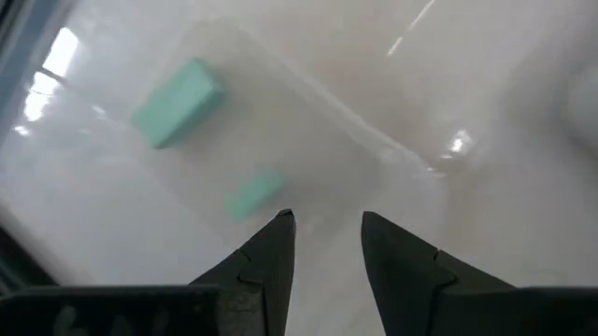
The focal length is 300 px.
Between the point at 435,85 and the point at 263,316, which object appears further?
the point at 435,85

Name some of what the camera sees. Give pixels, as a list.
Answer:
- clear tray (308,122)

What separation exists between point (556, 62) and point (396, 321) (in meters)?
0.179

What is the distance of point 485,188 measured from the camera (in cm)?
18.2

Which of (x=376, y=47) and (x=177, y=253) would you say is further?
(x=177, y=253)

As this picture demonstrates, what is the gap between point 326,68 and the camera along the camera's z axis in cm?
19.6

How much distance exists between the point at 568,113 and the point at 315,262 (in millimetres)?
174

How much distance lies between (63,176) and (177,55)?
145 millimetres

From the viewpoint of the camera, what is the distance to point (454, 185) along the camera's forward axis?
18.6 cm

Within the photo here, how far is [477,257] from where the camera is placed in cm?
18.7

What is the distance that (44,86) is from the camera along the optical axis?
245 mm

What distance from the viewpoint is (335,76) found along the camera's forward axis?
19.5 cm

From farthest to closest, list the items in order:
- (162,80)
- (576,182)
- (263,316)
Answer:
(162,80) → (576,182) → (263,316)

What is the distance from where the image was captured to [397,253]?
7.4 centimetres

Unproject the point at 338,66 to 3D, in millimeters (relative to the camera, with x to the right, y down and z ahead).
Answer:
(24, -67, 194)

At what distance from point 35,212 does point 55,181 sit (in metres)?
0.038

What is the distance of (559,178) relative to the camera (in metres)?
0.173

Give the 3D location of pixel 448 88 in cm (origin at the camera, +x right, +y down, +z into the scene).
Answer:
(8.9, -5.0, 18.1)
